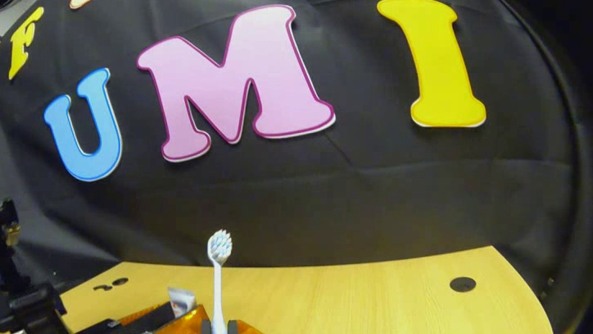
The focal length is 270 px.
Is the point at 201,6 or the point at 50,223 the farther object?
the point at 50,223

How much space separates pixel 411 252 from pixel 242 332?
1.675 feet

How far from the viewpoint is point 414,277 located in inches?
17.60

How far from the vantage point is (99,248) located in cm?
65.8

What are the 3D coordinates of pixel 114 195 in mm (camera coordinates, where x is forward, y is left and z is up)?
(565, 469, -74)

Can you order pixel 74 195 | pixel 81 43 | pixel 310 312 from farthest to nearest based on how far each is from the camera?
pixel 74 195 → pixel 81 43 → pixel 310 312

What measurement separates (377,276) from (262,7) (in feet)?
2.066

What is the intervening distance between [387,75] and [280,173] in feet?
0.961

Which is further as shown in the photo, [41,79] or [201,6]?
[41,79]

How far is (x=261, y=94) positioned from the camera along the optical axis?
1.521 ft

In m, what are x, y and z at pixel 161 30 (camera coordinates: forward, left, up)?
(0.454, 0.256, 0.354)

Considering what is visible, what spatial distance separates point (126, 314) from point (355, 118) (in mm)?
632

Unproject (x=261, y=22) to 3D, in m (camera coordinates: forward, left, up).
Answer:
(0.434, 0.039, 0.313)

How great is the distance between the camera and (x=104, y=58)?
47.1cm

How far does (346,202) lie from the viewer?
1.644 feet

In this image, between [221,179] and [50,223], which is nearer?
[221,179]

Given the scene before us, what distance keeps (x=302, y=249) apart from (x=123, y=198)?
47.5cm

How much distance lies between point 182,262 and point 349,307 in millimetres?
480

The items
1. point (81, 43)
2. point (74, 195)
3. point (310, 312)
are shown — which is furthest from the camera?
point (74, 195)

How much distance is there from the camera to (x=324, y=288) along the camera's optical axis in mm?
471

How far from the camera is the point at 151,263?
2.205 ft

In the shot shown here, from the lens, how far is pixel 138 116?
496 millimetres

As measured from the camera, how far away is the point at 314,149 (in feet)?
1.574
